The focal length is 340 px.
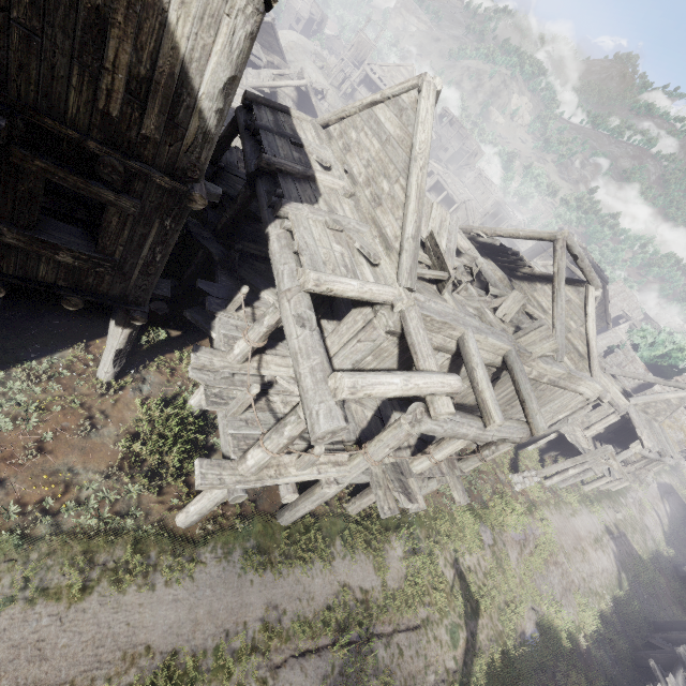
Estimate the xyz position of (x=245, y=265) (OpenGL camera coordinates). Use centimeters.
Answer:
(-272, 218, -962)

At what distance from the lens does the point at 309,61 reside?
155 ft

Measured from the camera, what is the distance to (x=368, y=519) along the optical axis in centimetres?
1044

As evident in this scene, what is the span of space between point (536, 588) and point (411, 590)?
24.8 ft

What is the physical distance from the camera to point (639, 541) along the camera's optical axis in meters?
25.6

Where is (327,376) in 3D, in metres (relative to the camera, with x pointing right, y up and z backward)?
(-0.24, -0.53, -5.38)

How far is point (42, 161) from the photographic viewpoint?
412 cm

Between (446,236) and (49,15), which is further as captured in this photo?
(446,236)

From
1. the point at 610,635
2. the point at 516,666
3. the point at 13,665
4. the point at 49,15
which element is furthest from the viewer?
the point at 610,635

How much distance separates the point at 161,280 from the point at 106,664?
21.6ft

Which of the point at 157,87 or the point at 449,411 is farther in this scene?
the point at 449,411

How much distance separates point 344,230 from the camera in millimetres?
8156

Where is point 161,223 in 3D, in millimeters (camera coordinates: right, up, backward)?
(-2795, 1839, -5277)

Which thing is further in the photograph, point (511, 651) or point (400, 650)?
point (511, 651)

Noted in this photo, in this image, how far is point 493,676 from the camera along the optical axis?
10.0 metres

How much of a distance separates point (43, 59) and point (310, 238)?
14.7ft

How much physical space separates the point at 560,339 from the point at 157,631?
1467 centimetres

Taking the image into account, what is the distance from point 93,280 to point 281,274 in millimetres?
3160

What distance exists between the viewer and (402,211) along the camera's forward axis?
795cm

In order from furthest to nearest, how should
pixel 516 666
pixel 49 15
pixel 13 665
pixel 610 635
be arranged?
pixel 610 635 > pixel 516 666 > pixel 13 665 > pixel 49 15

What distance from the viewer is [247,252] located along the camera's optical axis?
10.1 m

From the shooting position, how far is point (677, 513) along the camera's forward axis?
36.4m

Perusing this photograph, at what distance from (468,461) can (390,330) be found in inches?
207
